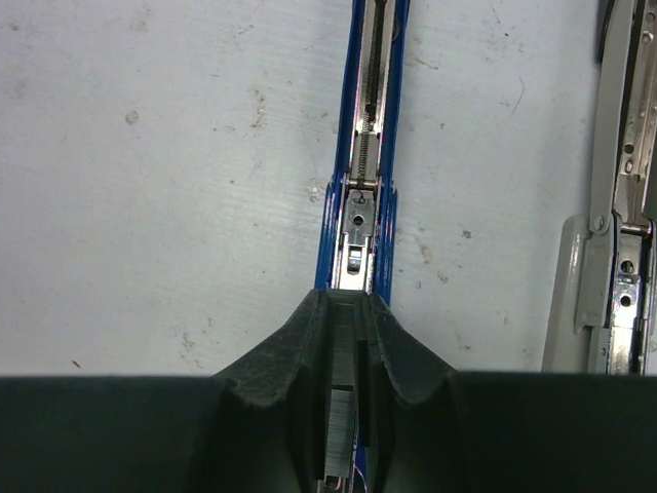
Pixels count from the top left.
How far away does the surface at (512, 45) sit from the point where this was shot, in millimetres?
204
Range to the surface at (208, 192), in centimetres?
21.0
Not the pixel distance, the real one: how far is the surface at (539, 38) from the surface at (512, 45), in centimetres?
1.3
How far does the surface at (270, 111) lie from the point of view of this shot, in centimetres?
21.1
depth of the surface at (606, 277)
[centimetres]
16.4
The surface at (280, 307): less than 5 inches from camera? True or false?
False
